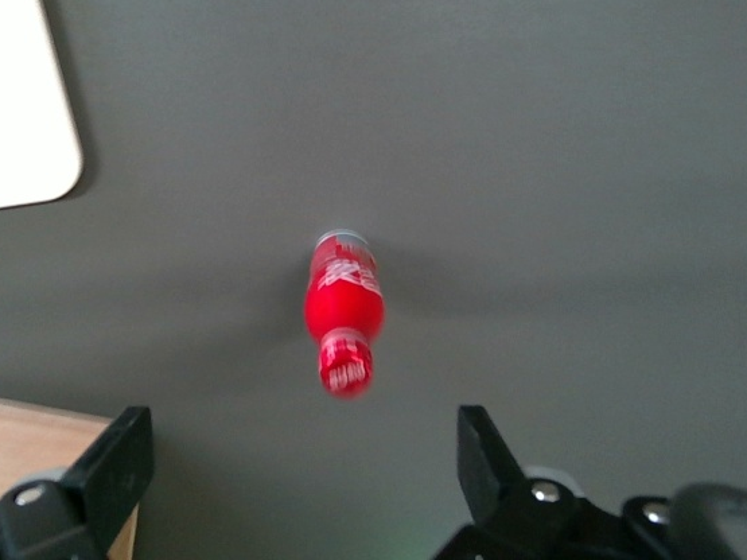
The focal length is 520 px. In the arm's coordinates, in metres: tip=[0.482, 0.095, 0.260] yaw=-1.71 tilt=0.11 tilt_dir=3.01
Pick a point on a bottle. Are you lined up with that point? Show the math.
Bottle: pixel (345, 311)
Going straight down, the gripper lands at: (320, 222)
Error right in the picture ≈ 0.016 m
Error up in the picture ≈ -0.023 m
Picture right, in the arm's axes = (cos(yaw), sin(yaw)) = (cos(-1.71), sin(-1.71)) = (-0.139, -0.990)
Picture up, in the arm's axes = (-sin(yaw), cos(yaw)) = (0.990, -0.139)
Move = error right × picture right + error up × picture up = 0.016 × (-0.139, -0.990) + (-0.023) × (0.990, -0.139) = (-0.025, -0.013) m
Target = tip + move = (0.482, 0.095) + (-0.025, -0.013) = (0.457, 0.082) m
Distance to move = √((-0.025)² + (-0.013)²) = 0.028 m
Lined up (within 0.02 m)? 0.028 ≥ 0.02, so no
